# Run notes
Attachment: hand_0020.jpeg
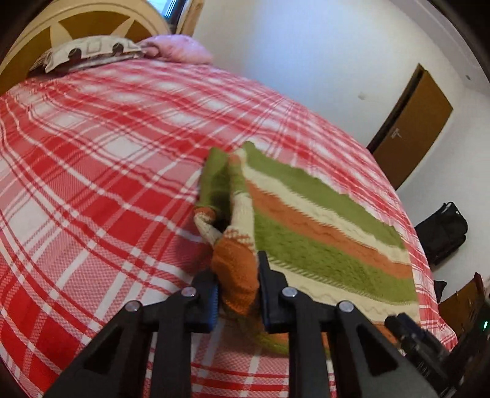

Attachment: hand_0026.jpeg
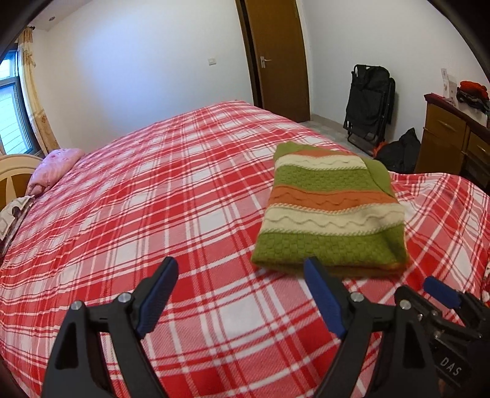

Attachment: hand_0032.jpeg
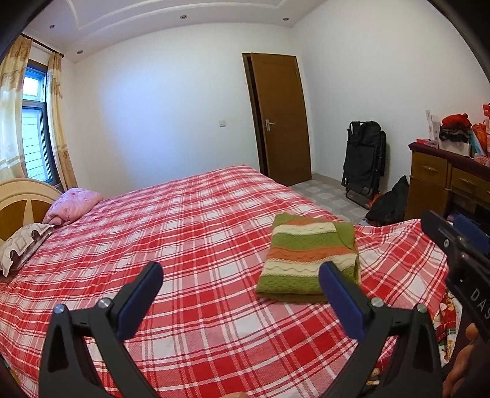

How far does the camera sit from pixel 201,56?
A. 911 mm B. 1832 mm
B
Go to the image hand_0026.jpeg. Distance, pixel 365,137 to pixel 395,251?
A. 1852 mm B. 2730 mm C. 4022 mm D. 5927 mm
A
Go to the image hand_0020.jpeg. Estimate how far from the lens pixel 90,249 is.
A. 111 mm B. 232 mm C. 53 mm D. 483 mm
A
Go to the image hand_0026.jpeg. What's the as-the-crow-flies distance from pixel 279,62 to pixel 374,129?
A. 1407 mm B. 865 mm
A
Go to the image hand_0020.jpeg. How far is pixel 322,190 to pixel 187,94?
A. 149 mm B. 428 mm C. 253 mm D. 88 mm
B
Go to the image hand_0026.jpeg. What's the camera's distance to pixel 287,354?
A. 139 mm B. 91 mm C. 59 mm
A
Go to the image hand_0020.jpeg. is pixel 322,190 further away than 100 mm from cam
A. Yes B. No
A
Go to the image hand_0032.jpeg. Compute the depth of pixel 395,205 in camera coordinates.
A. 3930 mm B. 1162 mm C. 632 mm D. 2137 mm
B
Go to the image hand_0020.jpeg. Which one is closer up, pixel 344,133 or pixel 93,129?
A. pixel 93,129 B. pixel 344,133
A
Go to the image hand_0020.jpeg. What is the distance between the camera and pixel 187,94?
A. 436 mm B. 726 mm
A
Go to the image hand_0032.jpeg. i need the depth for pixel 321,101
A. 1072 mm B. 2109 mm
B
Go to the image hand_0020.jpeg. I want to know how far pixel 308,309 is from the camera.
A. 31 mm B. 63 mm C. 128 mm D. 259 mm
B
